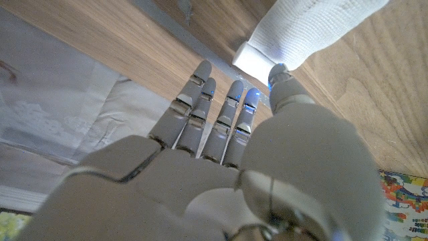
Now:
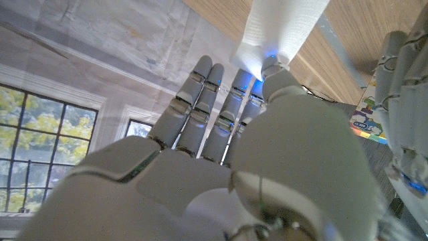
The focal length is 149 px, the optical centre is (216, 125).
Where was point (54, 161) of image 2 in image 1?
out of view
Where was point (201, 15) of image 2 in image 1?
[212, 123]
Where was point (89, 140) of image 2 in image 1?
out of view
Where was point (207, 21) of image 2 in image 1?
hidden
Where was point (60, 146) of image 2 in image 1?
out of view
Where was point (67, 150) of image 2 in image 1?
out of view
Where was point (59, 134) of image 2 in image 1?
out of view
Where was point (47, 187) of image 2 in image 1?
out of view
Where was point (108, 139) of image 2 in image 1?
out of view
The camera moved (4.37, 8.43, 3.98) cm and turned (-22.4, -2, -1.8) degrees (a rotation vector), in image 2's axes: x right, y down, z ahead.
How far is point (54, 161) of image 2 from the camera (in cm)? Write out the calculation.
Same point in image 1: out of view, so can't triangulate
Depth ≈ 32.7 cm
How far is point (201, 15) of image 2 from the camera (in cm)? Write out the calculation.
Same point in image 1: (212, 123)
Lens distortion: small, but non-square pixels can throw off triangulation
Depth ≈ 38.9 cm
